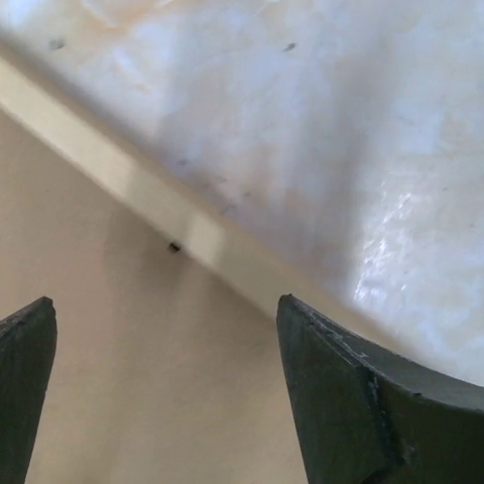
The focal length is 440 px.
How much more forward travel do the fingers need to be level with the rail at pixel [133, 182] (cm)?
4.9 cm
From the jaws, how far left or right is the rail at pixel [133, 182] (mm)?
13 mm left
